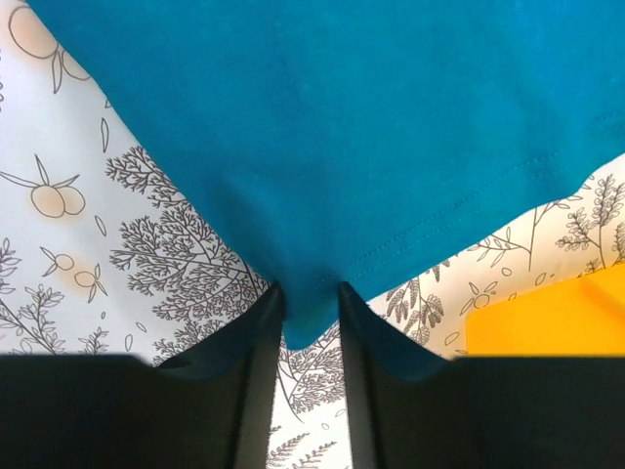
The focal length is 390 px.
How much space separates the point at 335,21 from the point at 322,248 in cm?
7.3

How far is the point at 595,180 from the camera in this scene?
0.153 metres

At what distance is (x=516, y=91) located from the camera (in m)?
0.125

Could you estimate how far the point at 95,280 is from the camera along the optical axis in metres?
0.135

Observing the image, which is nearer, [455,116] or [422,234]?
[455,116]

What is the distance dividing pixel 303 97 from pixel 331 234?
4.9 centimetres

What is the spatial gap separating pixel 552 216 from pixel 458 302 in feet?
0.175

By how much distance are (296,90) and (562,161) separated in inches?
4.00

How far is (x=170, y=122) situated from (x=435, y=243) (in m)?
0.104

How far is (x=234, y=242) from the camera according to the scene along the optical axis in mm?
135

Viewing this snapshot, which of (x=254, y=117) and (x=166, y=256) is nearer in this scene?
(x=254, y=117)

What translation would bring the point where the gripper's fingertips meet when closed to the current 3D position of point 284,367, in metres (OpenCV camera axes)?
(-0.012, 0.040, 0.026)

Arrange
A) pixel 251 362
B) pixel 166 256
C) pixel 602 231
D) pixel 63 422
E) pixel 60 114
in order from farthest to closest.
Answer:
pixel 602 231 → pixel 166 256 → pixel 60 114 → pixel 251 362 → pixel 63 422

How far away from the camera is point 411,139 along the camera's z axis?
12.8 centimetres

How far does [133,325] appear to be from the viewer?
5.82 inches

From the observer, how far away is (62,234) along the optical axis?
124mm

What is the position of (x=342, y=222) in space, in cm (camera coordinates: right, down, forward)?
(1.1, -0.6, 13.8)

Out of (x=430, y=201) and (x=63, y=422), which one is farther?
(x=430, y=201)

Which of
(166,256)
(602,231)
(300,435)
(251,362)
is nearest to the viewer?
(251,362)

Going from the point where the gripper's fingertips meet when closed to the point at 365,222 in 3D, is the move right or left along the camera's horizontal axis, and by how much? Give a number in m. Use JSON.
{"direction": "right", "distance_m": 0.021}

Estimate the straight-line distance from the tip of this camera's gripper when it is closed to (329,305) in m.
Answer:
0.013

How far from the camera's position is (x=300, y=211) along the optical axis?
13.3 centimetres

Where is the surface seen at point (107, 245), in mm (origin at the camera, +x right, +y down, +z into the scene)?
(-69, 2, 129)

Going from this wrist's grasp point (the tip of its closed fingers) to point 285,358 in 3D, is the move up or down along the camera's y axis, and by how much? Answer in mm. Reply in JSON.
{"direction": "down", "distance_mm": 35}

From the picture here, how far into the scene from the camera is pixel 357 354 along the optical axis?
82 mm

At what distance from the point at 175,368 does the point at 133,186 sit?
96 mm

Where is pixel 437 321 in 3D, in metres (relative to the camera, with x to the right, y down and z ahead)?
(0.058, 0.039, 0.178)
